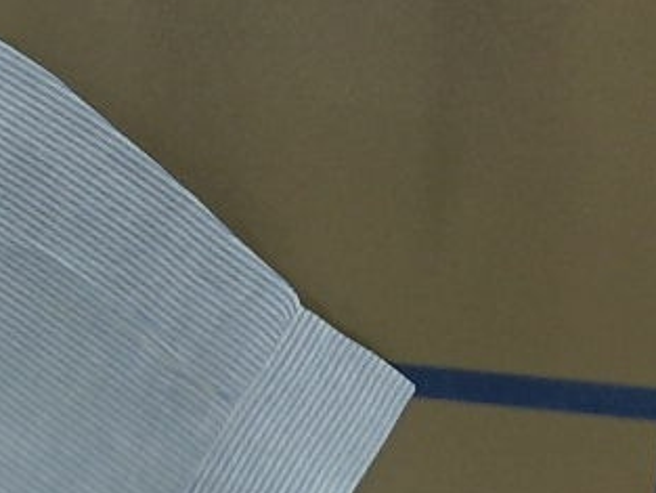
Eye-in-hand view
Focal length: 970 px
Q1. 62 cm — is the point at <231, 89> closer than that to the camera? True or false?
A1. True

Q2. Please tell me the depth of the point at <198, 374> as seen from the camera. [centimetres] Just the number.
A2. 30

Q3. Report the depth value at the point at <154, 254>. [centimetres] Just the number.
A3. 30

